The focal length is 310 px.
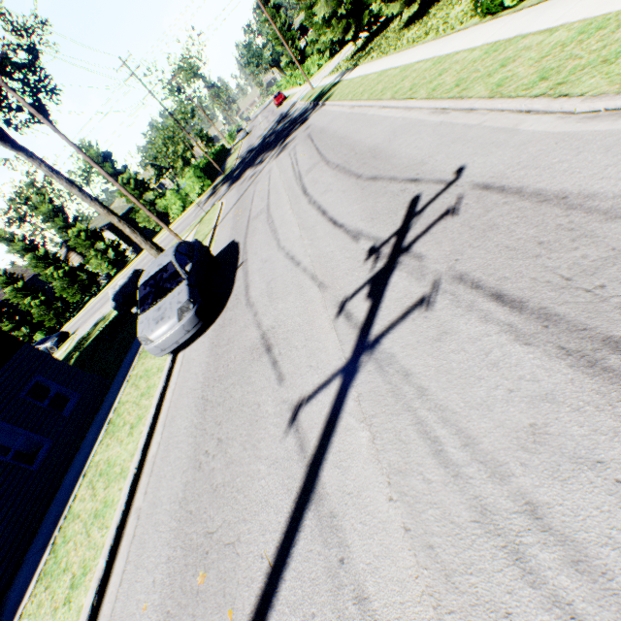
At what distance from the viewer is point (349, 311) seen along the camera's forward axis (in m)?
4.64

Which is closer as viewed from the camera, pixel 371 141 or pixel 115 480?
pixel 115 480

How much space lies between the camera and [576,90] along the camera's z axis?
440 centimetres

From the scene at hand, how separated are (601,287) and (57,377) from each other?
15.5m

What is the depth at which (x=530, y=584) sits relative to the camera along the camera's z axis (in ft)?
6.09

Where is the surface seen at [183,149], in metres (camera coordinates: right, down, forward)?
(-23.64, -29.98, 57.97)

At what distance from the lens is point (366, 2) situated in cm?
2272

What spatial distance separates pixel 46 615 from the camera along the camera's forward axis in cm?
448

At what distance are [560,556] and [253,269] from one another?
7805mm

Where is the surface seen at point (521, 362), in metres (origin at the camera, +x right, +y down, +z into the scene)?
(1.81, 0.45, 2.67)

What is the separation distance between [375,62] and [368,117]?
9203mm

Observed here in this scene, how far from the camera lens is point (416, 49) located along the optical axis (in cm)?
1255

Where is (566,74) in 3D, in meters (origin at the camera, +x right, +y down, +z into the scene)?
(3.97, -3.67, 4.82)

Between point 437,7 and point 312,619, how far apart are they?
23.1 m

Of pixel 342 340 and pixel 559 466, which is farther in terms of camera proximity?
pixel 342 340

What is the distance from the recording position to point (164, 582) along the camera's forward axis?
143 inches

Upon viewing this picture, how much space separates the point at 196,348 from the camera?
7574 mm

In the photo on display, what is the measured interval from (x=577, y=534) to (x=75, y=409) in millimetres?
14551

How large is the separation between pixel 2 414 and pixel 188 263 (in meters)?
7.85

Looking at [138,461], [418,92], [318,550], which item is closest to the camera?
[318,550]

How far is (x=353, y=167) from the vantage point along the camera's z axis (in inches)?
341

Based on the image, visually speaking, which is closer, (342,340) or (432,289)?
(432,289)

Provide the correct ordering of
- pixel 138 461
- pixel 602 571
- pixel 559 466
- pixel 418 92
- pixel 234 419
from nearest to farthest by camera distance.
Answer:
1. pixel 602 571
2. pixel 559 466
3. pixel 234 419
4. pixel 138 461
5. pixel 418 92
